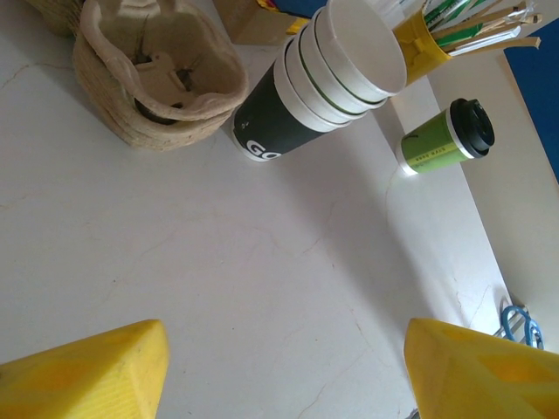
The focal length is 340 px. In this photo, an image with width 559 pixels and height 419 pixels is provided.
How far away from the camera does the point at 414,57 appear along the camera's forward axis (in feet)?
1.639

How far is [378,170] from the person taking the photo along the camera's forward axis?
1.651 feet

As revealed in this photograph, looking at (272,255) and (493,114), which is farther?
(493,114)

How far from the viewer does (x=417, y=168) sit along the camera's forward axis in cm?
53.7

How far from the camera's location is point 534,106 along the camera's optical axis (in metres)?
0.638

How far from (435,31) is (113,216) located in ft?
1.619

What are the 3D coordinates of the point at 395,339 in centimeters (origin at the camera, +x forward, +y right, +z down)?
(41.9, 14.1, 15.9)

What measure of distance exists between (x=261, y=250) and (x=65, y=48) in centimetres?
24.1

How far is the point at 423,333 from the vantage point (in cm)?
8.2

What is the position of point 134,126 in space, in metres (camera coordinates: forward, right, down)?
(0.229, -0.097, -0.056)

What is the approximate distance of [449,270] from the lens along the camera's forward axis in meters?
0.544

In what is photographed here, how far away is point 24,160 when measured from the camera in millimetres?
238

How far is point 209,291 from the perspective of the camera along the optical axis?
0.292 m

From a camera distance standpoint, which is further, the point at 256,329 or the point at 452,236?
the point at 452,236

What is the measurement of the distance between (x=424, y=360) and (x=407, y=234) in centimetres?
44.5

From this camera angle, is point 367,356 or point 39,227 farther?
point 367,356

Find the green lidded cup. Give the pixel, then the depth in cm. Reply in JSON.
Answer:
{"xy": [445, 139], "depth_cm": 47.2}

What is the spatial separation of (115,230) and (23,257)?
0.060 metres
